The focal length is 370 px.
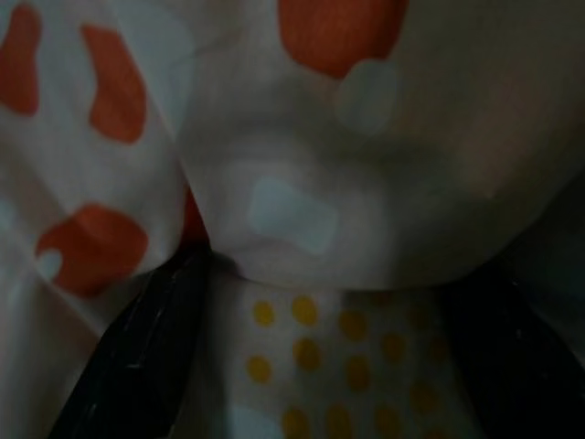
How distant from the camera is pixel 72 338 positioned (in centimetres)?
8.5

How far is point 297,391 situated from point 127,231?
0.052 meters

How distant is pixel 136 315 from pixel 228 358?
0.087 feet

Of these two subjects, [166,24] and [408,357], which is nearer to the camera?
[166,24]

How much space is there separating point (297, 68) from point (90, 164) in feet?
0.154

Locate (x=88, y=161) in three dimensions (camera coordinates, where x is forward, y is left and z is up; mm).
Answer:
(76, 42, 12)

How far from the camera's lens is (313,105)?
2.44 inches

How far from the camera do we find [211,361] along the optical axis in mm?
91

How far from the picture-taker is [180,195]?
7.9 cm

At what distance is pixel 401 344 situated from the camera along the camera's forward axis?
0.290 ft

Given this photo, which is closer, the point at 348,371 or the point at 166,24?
the point at 166,24

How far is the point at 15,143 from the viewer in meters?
0.080

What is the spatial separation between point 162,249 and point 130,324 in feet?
0.058

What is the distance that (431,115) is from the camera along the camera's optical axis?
6.0 centimetres

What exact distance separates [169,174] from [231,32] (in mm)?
30

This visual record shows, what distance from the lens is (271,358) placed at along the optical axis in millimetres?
87

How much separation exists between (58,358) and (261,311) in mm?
46

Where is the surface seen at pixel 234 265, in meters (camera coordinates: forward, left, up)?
(0.093, 0.015, -0.012)

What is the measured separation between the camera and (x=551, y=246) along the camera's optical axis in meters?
0.073

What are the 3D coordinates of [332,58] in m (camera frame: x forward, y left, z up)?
(0.058, -0.006, 0.025)

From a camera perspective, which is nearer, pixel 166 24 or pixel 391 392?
pixel 166 24
